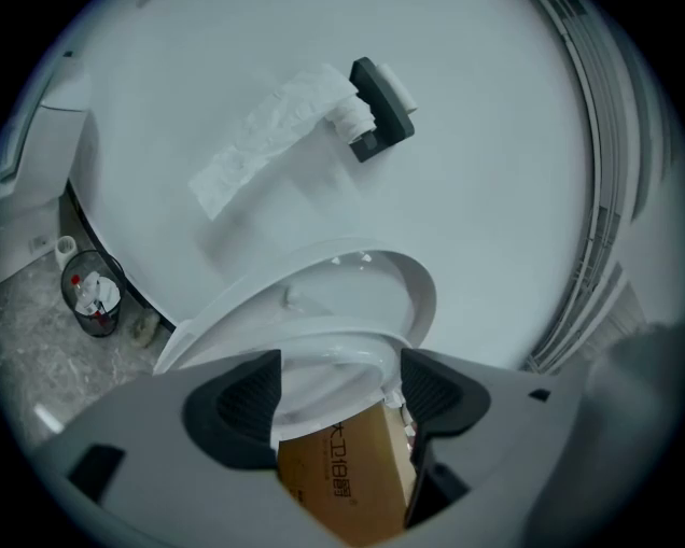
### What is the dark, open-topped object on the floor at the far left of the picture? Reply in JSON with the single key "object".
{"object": "trash bin"}

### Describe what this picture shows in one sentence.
A wide-angle view past a gripper's two dark-padded fingers shows a white toilet, a strip of white paper hanging from a dark holder, a waste bin and a cardboard box.

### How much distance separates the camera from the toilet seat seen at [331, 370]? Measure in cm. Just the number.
31.4

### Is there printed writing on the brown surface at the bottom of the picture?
Yes, there are printed characters on it.

